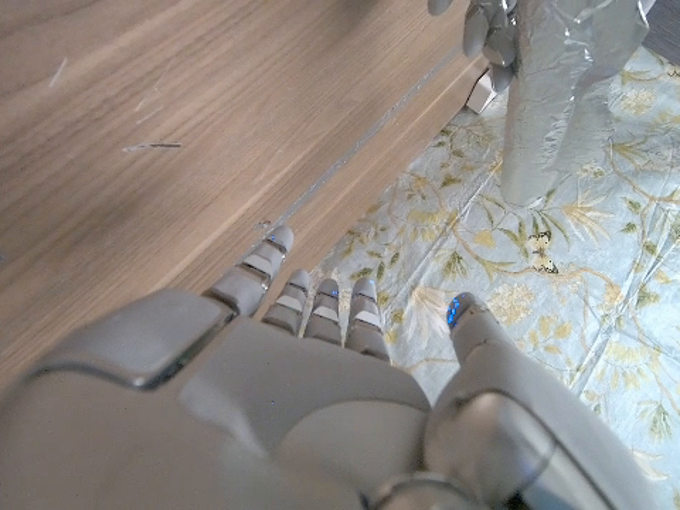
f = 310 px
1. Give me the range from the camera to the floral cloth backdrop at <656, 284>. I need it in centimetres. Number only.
58.5
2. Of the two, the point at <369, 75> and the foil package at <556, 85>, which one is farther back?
point at <369, 75>
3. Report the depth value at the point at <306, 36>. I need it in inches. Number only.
9.9
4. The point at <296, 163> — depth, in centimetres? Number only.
35.3
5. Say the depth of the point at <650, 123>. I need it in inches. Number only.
29.4
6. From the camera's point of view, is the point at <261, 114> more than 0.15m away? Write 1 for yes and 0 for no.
1
